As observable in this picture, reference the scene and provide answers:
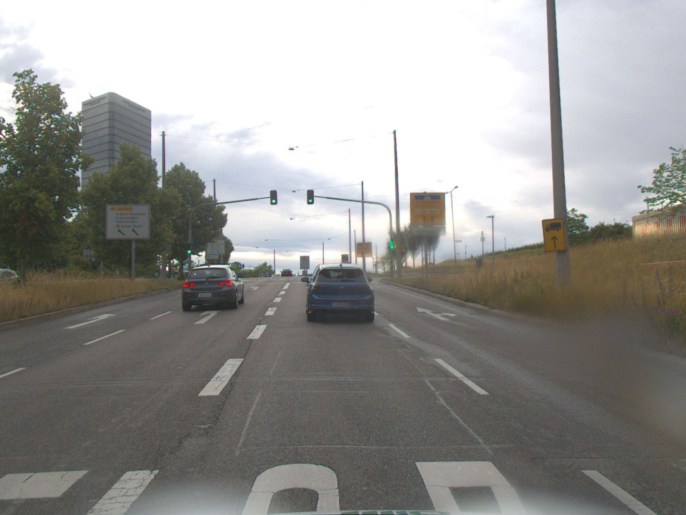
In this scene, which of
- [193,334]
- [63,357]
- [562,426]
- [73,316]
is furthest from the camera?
[73,316]

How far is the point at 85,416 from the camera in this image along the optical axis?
23.8 feet

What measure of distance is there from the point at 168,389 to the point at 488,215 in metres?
39.6

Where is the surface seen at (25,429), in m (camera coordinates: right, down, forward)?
(-3.03, 1.57, 6.71)

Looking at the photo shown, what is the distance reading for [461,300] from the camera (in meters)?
24.4

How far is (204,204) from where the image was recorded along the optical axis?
197 ft

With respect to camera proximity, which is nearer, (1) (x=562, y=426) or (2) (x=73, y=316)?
(1) (x=562, y=426)

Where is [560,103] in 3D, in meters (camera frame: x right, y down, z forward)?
(6.41, -4.31, 20.24)

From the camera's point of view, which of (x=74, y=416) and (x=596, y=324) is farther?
(x=596, y=324)

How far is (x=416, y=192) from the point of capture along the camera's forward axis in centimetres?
3919

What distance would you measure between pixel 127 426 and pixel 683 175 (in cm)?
2858

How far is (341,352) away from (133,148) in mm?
35363

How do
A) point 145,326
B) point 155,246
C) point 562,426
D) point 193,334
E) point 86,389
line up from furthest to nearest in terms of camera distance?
1. point 155,246
2. point 145,326
3. point 193,334
4. point 86,389
5. point 562,426

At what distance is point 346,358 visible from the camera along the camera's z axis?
1125 cm

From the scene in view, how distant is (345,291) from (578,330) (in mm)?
5544

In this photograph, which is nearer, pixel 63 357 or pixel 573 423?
pixel 573 423

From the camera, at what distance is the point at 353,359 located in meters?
10.9

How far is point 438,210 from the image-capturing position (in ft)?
129

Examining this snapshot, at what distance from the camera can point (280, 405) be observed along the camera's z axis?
7460mm

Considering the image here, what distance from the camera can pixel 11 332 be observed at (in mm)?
17670

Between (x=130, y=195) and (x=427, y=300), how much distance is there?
2333 cm

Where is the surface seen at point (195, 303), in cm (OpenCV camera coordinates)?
(-454, 134, 2140)

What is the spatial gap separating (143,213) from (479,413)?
3318cm
